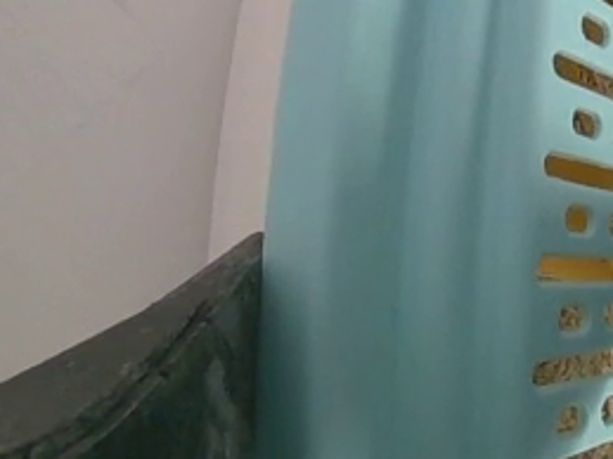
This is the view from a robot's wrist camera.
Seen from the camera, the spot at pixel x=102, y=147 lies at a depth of 0.21 m.
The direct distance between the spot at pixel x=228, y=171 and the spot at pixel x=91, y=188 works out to 0.03 m.
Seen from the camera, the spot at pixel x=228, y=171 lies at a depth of 0.21 m.
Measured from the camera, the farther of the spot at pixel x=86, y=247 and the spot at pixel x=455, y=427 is the spot at pixel x=86, y=247.
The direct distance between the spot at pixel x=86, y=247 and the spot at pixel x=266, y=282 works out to 0.08 m.
